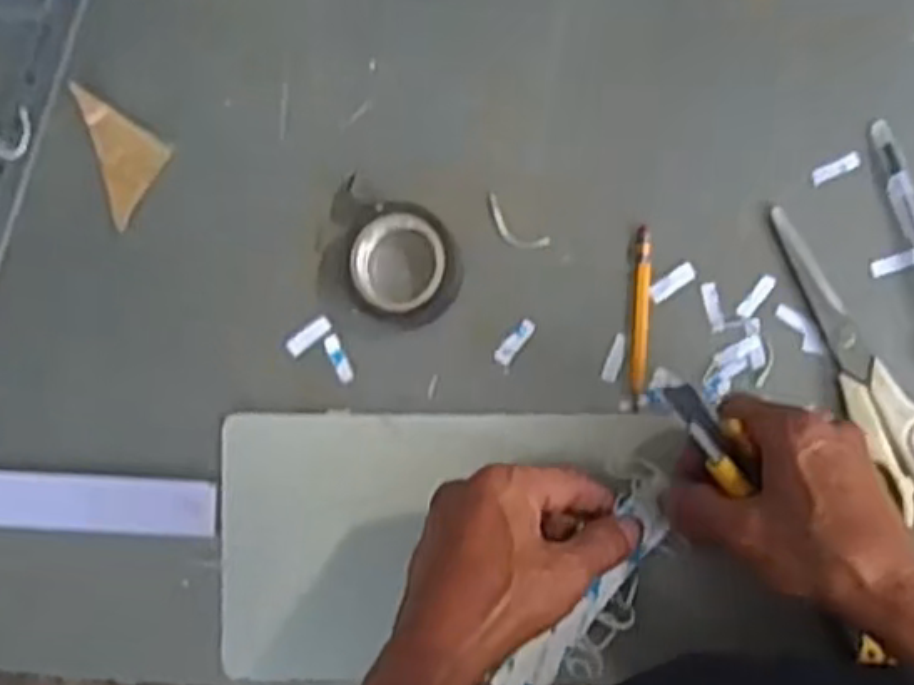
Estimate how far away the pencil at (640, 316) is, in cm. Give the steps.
Edges: (643, 224), (636, 406)
Real span parallel to the image plane ≈ 9.2 cm
Span in pixels = √((643 - 636)² + (406 - 224)²) = 182 px
Focal length ≈ 1080 px
Distance = focal length · real span / span in pixels = 1080 · 9.2 / 182 = 54.6 cm
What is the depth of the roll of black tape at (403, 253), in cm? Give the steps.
Edges: (349, 177), (429, 321)
Real span parallel to the image plane ≈ 8.5 cm
Span in pixels = √((429 - 349)² + (321 - 177)²) = 165 px
Distance = focal length · real span / span in pixels = 1080 · 8.5 / 165 = 55.6 cm
